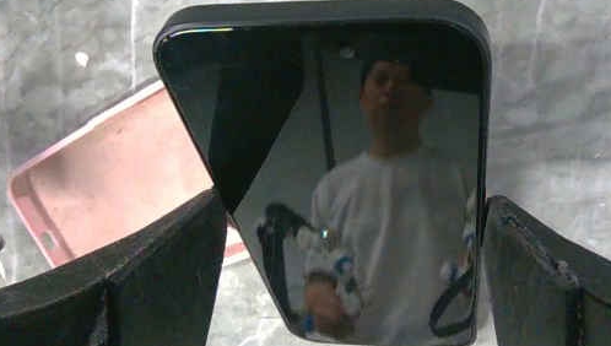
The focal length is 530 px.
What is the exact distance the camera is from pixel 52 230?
0.968 feet

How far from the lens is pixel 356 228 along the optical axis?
0.14 meters

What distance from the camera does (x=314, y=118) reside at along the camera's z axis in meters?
0.12

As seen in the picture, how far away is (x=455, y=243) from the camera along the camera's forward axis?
0.464 feet

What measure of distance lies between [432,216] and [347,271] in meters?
0.04

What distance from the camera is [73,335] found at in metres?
0.08

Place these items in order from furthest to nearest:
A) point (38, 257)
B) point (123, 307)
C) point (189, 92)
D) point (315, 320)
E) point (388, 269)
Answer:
1. point (38, 257)
2. point (315, 320)
3. point (388, 269)
4. point (189, 92)
5. point (123, 307)

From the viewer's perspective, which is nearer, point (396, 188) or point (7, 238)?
point (396, 188)

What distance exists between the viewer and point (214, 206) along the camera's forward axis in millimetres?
139

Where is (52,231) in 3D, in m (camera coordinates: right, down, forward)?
(-0.129, 0.029, 0.296)

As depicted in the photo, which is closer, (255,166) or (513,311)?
(513,311)

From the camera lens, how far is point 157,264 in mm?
105

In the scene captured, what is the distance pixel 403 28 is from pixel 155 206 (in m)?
0.18

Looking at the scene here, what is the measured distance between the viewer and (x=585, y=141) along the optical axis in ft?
0.49

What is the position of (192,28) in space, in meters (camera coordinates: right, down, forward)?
(-0.022, -0.029, 0.108)

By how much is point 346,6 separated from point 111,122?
6.58 inches

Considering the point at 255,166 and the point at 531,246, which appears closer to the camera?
the point at 531,246

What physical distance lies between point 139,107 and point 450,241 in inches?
5.78

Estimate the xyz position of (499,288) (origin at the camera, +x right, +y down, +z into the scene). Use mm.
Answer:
(46, 28, 124)

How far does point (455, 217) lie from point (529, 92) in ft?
0.16

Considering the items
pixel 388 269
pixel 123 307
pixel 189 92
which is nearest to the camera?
pixel 123 307

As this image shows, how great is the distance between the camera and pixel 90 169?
0.858 ft

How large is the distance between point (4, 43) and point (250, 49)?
19.2 cm
